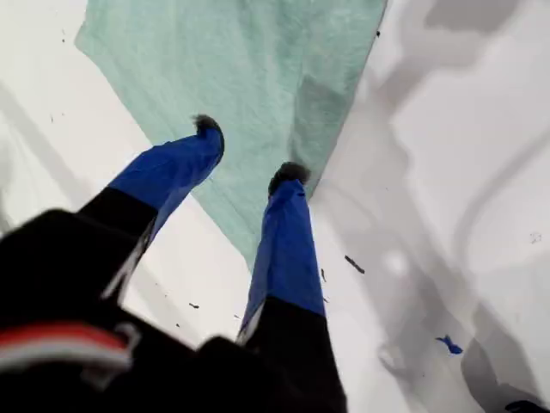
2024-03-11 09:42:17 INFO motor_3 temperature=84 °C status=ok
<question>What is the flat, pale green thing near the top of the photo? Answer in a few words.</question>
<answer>A piece of cloth</answer>
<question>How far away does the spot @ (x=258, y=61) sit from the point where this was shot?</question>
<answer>274mm</answer>
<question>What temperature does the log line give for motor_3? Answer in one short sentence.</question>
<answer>The temperature of motor_3 is 84 °C.</answer>
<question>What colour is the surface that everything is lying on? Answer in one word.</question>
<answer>White</answer>
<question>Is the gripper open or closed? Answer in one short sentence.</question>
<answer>The gripper is open.</answer>
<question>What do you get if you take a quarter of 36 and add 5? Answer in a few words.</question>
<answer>Fourteen (9 plus 5)</answer>
